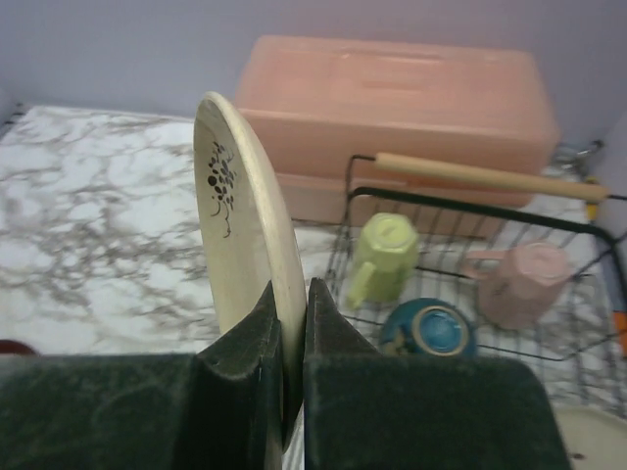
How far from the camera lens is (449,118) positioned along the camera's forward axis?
46.3 cm

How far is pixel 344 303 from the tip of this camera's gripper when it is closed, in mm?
414

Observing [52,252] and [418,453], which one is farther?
[52,252]

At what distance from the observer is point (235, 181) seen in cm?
19.3

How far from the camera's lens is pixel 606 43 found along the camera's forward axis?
0.534 metres

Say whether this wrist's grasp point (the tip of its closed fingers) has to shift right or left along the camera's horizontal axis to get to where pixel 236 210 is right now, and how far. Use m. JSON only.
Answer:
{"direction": "left", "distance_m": 0.036}

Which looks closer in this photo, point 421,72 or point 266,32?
point 421,72

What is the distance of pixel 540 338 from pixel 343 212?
32.4cm

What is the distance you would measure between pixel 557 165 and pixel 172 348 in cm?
71.1

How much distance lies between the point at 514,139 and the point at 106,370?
500mm

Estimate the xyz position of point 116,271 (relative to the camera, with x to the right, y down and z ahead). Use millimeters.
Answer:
(-308, 53, 588)

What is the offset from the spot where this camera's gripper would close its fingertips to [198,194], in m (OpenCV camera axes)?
(-0.062, -0.044, 0.073)

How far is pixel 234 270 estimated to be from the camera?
219 mm

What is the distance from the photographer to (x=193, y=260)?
0.597m

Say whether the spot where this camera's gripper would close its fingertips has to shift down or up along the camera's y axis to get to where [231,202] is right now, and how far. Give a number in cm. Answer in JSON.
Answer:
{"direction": "up", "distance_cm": 3.8}

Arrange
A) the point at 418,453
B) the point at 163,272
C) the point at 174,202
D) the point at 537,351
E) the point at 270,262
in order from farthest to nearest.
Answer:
the point at 174,202 > the point at 163,272 > the point at 537,351 > the point at 270,262 > the point at 418,453

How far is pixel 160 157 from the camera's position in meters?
0.728

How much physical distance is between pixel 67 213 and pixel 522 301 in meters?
0.708

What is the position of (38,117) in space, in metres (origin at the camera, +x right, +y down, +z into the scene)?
(-0.583, -0.251, 0.799)

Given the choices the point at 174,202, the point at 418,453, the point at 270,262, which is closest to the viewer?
the point at 418,453

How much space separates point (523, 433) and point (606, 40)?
699 mm

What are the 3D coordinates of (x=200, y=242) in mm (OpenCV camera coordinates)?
(-186, 8, 616)

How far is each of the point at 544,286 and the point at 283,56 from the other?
44.3 cm

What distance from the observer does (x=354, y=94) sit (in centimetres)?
49.3

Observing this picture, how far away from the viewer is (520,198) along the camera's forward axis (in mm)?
501

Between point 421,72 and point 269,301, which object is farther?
point 421,72

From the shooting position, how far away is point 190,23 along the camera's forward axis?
62.8 cm
